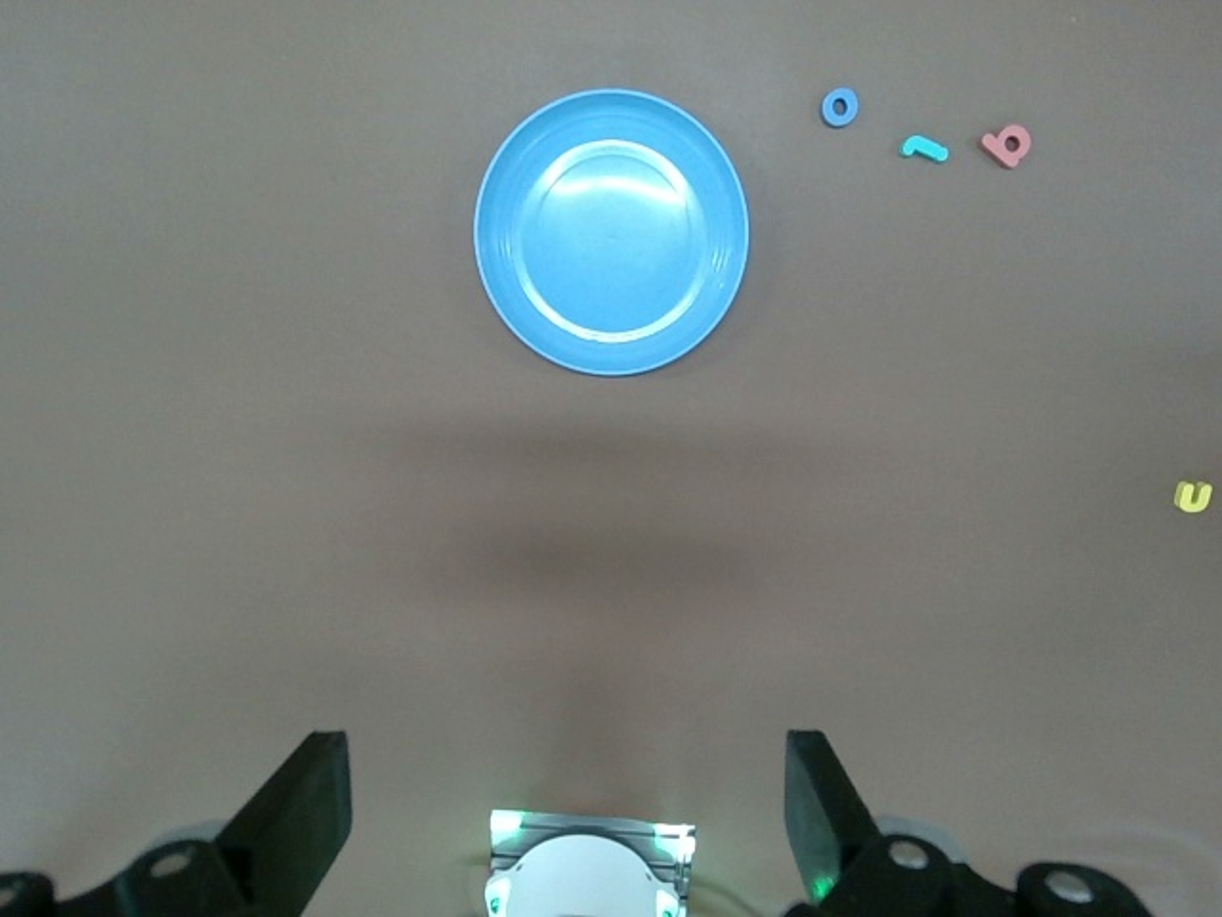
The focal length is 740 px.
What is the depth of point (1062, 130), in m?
0.530
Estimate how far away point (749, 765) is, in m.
0.682
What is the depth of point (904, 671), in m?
0.653
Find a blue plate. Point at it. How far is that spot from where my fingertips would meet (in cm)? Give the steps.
Where the fingertips would meet: pixel (570, 746), depth ~ 16.4 cm
Blue plate: pixel (613, 205), depth ~ 54.3 cm
Ahead = object depth - fingertip depth = 54.3 - 16.4 = 37.9 cm
Right of the fingertips ~ 0.8 cm
Down from the fingertips ~ -25.4 cm
Distance = sqrt(ahead**2 + right**2 + down**2) = sqrt(37.9**2 + 0.8**2 + (-25.4)**2) = 45.6 cm
